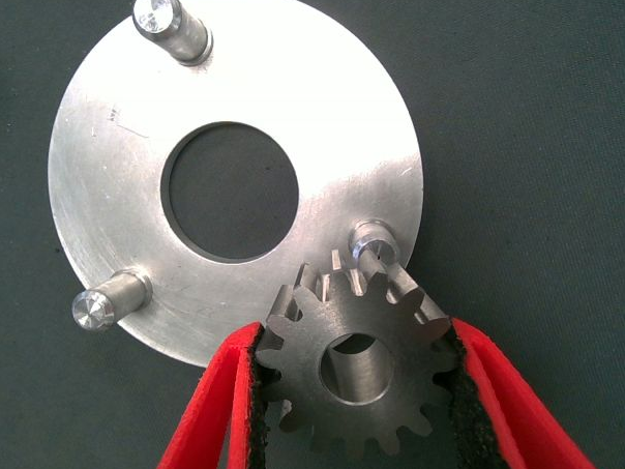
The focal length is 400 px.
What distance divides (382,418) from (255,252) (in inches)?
3.41

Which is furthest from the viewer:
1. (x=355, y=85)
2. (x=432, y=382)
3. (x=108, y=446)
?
(x=108, y=446)

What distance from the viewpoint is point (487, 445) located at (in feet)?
0.214

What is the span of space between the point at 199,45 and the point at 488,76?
0.098 meters

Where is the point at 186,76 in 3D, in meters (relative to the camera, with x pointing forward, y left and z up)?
(0.139, 0.044, 0.055)

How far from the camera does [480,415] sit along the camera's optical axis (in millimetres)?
68

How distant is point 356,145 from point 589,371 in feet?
0.410

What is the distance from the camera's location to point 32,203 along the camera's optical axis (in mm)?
157

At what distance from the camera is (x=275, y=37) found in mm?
135

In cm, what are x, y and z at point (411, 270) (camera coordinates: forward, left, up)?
(14.9, -3.7, -1.4)

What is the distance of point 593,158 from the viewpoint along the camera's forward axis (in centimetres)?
13.8

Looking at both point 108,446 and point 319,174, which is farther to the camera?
point 108,446

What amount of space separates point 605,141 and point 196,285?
15.6 cm

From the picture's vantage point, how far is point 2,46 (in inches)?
5.88

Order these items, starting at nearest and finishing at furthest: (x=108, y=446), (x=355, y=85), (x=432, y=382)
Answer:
(x=432, y=382), (x=355, y=85), (x=108, y=446)

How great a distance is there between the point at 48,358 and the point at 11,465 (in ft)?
0.190

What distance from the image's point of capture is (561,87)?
136mm

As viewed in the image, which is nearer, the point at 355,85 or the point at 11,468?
the point at 355,85

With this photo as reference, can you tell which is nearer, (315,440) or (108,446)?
(315,440)

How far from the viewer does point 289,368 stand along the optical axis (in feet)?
0.261

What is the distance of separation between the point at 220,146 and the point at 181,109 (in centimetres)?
1.8

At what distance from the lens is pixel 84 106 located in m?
0.144

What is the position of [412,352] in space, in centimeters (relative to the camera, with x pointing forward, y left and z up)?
(7.8, -2.0, -2.3)
